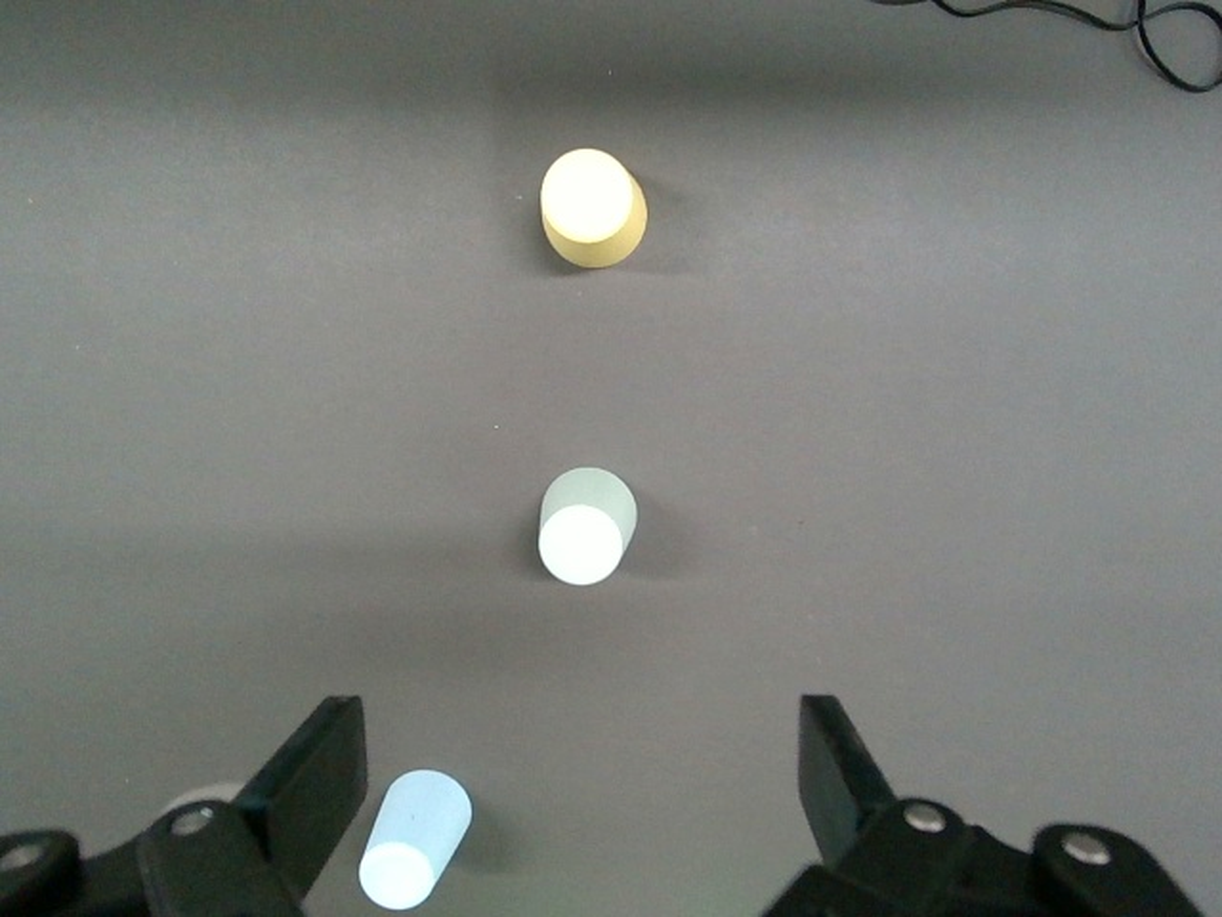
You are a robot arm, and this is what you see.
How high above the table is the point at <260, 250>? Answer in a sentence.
Its height is 0.0 centimetres.
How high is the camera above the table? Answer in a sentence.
The camera is at 56.2 centimetres.
